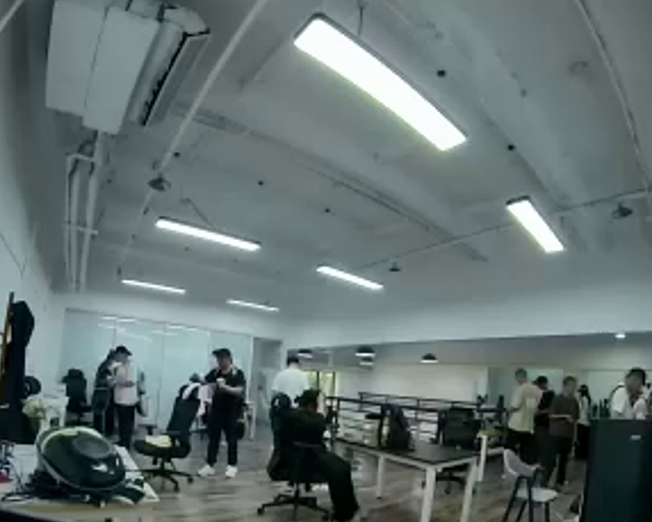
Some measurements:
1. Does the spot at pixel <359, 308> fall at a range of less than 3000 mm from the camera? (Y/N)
N
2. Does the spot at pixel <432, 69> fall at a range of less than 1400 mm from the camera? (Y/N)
N
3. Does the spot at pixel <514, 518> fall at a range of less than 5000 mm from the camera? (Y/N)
Y
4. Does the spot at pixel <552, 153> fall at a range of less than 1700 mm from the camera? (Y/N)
N
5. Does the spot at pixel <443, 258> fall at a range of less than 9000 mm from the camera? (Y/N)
Y
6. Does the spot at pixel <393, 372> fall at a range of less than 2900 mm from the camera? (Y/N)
N
